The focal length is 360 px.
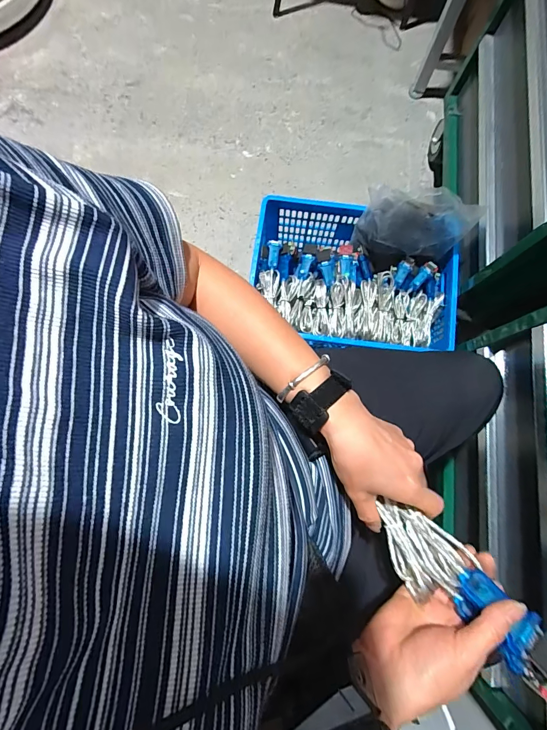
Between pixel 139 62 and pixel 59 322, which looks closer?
pixel 59 322

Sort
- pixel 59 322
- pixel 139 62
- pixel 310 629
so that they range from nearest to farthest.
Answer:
pixel 59 322 < pixel 310 629 < pixel 139 62

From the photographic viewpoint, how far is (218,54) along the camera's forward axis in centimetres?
132.1

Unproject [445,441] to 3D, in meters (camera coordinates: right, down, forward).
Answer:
(0.261, 0.116, 0.555)

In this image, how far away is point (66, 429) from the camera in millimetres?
160

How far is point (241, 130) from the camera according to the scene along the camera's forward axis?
1.225m

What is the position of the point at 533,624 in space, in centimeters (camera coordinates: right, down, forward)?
(20.8, 20.7, 29.1)

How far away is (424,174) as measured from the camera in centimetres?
117.4

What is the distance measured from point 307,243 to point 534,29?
671mm

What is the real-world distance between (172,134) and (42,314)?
4.419 feet

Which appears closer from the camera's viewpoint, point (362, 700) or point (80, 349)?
point (80, 349)

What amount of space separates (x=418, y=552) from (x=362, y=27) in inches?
66.72

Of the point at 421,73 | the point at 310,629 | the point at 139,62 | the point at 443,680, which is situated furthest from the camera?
the point at 139,62

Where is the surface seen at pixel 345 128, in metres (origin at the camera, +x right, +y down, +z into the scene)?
(0.245, -0.809, 1.246)

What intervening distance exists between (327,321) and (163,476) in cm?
72.1

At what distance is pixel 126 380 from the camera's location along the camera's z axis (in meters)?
0.183

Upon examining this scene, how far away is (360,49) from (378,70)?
9.8 cm

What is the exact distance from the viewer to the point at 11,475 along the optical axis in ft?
0.458

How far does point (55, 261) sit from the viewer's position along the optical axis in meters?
0.168

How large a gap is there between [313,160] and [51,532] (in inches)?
50.70

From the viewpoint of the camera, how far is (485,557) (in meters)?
0.326

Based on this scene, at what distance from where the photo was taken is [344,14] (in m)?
1.301
